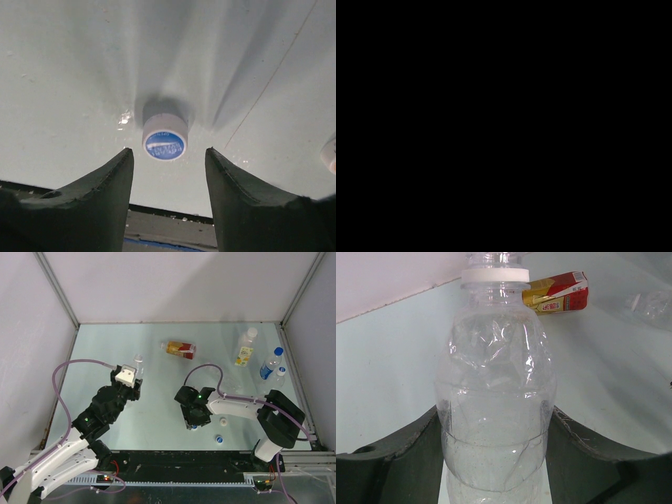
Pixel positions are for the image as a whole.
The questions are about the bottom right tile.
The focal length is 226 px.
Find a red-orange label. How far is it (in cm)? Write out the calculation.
Location: (555, 291)
Edges: (553, 276), (557, 312)
Size in the image = √((557 − 553)² + (312 − 276)²) = 36 px
Actual size ≈ 6.9 cm
Distance = focal length × actual size / size in the image = 226 × 6.9 / 36 = 43.3 cm
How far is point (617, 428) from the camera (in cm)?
34.3
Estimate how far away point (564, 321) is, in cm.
46.4
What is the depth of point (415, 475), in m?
0.091
